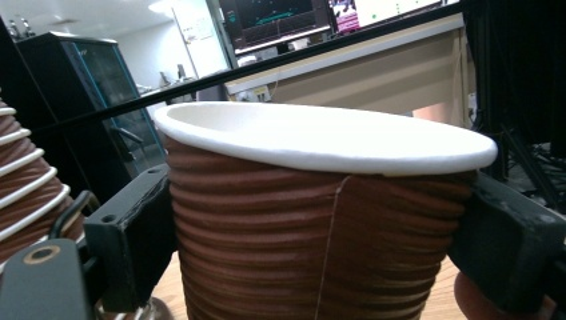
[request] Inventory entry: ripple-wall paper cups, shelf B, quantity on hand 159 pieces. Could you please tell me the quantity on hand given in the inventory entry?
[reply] The quantity on hand is 159 pieces.
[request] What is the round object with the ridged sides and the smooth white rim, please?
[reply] It is a ripple-walled paper cup.
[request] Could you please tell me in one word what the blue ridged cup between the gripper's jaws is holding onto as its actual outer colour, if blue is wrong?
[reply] Brown
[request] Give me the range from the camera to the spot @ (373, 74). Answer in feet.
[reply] The depth of the spot @ (373, 74) is 4.8 ft.
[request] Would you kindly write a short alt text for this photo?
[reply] A robotic gripper holds a brown ridged paper cup with a white rim in a room with monitors in the background.
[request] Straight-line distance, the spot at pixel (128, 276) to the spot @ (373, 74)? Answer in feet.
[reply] Straight-line distance, the spot at pixel (128, 276) to the spot @ (373, 74): 5.1 ft.
